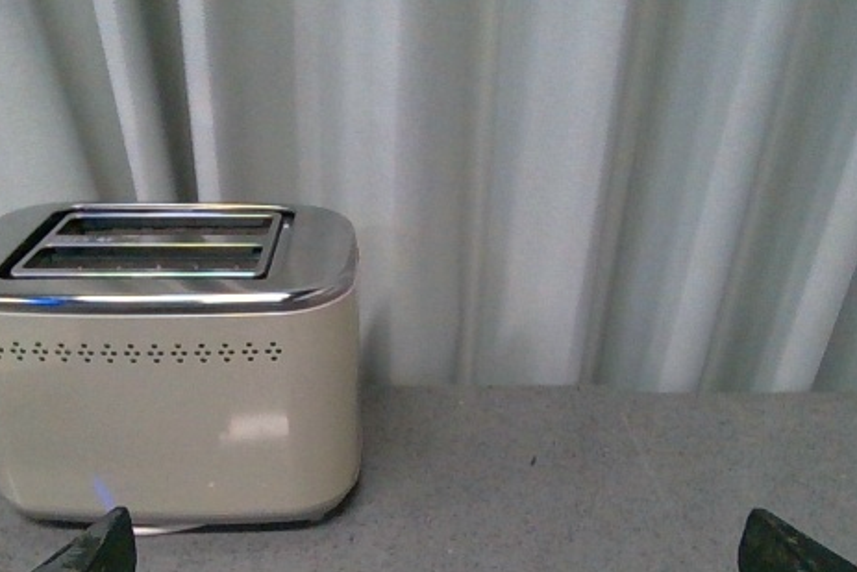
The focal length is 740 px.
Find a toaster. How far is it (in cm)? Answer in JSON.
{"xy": [158, 361], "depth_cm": 42.3}
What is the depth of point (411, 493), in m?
0.538
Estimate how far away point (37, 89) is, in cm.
54.2
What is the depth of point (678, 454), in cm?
57.9
